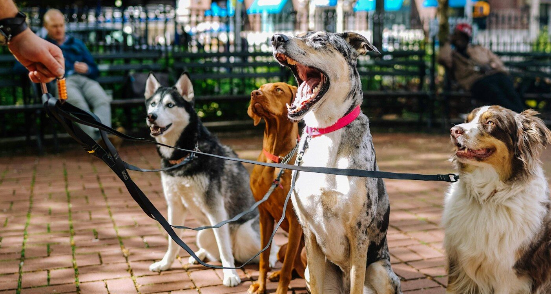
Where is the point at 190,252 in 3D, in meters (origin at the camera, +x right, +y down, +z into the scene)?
(-0.44, 0.54, 3.02)

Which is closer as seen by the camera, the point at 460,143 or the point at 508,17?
the point at 460,143

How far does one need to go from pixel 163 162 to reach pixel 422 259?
2.16 meters

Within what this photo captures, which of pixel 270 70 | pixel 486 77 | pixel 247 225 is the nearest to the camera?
pixel 247 225

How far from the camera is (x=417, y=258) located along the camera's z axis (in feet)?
15.0

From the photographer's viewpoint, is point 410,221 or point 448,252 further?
point 410,221

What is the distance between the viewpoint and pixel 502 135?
9.66 ft

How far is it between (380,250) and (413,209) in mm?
2868

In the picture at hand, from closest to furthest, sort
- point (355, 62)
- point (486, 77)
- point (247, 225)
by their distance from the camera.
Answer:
point (355, 62), point (247, 225), point (486, 77)

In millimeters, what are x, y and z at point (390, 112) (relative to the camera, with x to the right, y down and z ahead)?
(2357, -707, 11704)

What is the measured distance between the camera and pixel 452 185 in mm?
3311

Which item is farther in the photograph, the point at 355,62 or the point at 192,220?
the point at 192,220

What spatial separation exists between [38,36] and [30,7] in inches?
449

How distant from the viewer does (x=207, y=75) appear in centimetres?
1004

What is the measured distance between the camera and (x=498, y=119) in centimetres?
298

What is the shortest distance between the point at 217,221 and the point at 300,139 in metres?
1.14

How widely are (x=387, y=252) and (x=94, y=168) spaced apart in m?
5.61

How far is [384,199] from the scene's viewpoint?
3.19m

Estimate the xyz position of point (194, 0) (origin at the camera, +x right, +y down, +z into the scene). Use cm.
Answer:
(-346, -630, 2519)

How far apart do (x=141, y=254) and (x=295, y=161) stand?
203 centimetres

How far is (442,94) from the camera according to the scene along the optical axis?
35.1ft

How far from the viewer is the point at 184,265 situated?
15.0 feet

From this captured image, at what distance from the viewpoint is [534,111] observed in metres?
3.11
